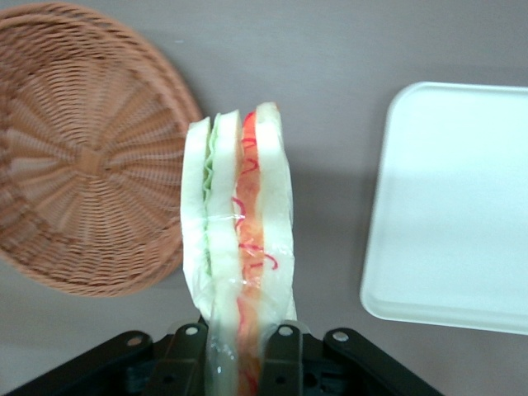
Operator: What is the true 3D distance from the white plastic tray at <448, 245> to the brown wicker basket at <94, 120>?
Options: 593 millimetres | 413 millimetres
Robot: 413 millimetres
